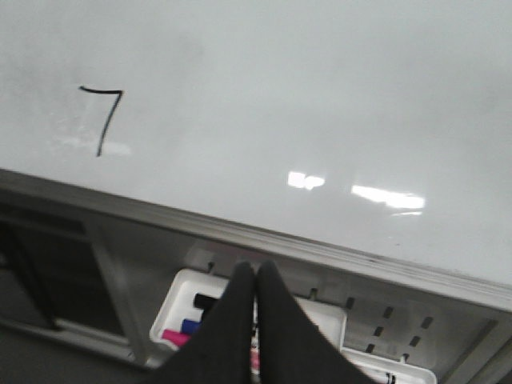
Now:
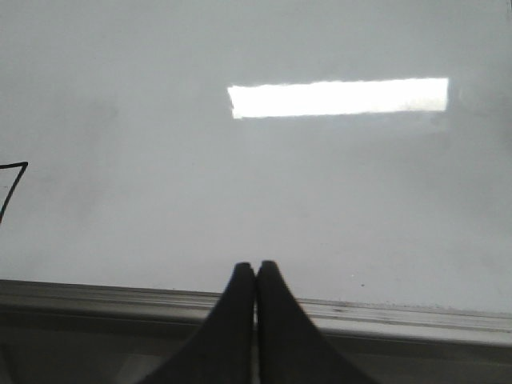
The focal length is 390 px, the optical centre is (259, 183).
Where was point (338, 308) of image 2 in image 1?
[373, 259]
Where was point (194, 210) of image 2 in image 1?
[263, 159]
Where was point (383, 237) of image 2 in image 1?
[425, 208]
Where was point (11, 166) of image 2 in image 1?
[109, 93]
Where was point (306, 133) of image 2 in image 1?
[375, 100]
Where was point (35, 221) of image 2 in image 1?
[132, 146]
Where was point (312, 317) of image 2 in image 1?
[350, 261]
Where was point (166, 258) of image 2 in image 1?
[238, 195]
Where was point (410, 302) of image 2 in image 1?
[434, 264]
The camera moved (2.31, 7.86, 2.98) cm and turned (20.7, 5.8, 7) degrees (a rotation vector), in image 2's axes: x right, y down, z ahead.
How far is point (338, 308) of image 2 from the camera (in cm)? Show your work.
Same point in image 1: (373, 259)
Lens distortion: small
Without the rotation = (373, 259) rotated by (-20.7, -5.8, -7) degrees = (363, 404)
Shift in y = 404 - 308 = 96 px
Pixels from centre = 404 - 183 = 221 px
Depth = (focal length * move down - pixels from centre * move ahead) / shift = (390 * 7.86 - 221 * 2.98) / 96 = (3065.4 - 658.58) / 96 = 2406.82 / 96 = 25.1 cm
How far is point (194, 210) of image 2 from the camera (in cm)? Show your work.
Same point in image 1: (263, 159)
Lens distortion: small
Without the rotation = (263, 159) rotated by (-20.7, -5.8, -7) degrees = (228, 306)
Shift in y = 306 - 210 = 96 px
Pixels from centre = 306 - 183 = 123 px
Depth = (focal length * move down - pixels from centre * move ahead) / shift = (390 * 7.86 - 123 * 2.98) / 96 = (3065.4 - 366.54) / 96 = 2698.86 / 96 = 28.1 cm
